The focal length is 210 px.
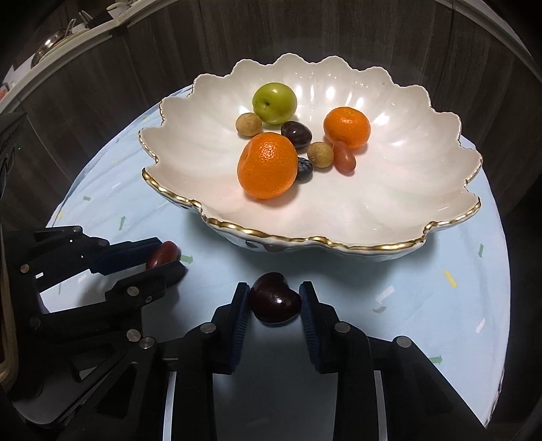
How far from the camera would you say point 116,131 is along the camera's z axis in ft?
1.823

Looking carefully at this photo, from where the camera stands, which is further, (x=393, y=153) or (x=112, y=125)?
(x=112, y=125)

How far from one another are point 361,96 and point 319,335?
0.857 feet

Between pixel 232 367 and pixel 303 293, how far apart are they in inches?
2.25

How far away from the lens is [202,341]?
0.229 ft

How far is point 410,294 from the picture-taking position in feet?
0.380

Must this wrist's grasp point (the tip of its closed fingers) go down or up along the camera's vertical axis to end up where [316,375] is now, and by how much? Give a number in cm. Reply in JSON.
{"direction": "down", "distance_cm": 4.5}

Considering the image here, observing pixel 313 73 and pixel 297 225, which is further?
pixel 313 73

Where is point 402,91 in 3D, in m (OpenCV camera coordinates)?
(0.152, -0.168, 0.167)

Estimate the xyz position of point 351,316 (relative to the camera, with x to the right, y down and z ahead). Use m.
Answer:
(0.047, 0.050, 0.115)

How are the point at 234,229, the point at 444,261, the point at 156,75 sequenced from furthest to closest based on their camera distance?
1. the point at 156,75
2. the point at 444,261
3. the point at 234,229

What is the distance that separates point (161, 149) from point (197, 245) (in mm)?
80

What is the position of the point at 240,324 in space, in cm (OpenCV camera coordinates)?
(-1.5, 4.1, 8.8)

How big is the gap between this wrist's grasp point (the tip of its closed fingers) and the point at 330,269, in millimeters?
39

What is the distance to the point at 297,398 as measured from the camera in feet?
0.304

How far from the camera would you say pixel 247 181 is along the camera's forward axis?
137 mm

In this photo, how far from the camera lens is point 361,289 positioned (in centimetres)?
12.3

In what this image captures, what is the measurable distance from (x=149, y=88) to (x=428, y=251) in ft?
3.069

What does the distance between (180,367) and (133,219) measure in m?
0.161

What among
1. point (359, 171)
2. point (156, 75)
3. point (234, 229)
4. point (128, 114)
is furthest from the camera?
point (128, 114)

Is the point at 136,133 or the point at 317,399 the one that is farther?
the point at 136,133

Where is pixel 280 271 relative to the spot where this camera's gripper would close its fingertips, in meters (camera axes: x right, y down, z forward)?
(0.003, -0.012, 0.006)

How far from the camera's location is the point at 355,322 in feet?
0.370

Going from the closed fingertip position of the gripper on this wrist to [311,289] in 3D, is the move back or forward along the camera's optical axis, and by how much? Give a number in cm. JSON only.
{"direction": "back", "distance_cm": 2.0}

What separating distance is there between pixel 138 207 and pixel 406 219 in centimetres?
22.7

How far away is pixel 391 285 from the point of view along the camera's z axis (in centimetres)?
12.1

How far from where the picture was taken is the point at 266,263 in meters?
0.139
